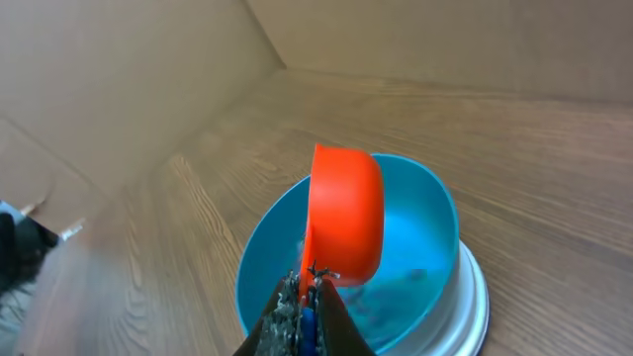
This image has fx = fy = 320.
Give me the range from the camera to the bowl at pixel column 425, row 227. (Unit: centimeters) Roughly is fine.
26 cm
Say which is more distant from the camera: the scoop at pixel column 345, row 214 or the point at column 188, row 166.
the point at column 188, row 166
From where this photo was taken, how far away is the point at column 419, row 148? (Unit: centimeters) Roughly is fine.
41 cm
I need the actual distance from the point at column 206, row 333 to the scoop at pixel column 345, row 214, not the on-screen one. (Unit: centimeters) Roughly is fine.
32 cm
